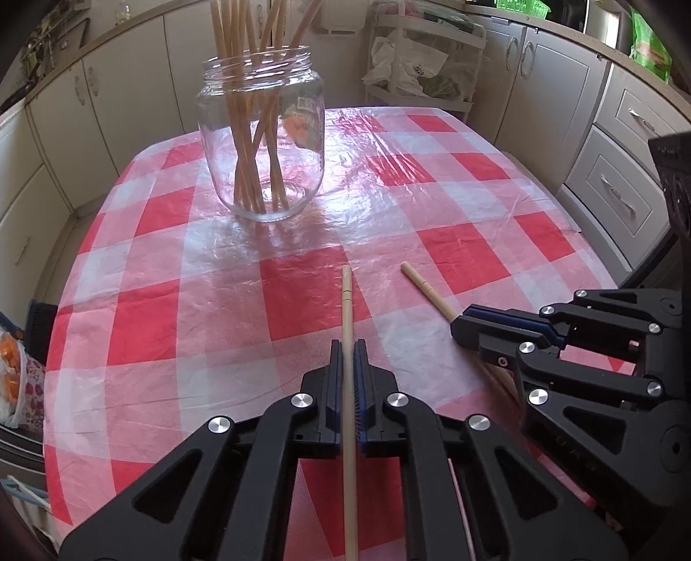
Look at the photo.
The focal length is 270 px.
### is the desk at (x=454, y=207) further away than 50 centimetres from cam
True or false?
false

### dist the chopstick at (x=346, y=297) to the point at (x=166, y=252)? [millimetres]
138 millimetres

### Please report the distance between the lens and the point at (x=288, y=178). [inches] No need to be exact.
7 inches

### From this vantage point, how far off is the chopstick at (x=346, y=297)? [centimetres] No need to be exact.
14 centimetres

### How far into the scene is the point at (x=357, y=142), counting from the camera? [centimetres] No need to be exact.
27 centimetres

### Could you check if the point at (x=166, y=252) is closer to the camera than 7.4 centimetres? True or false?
false

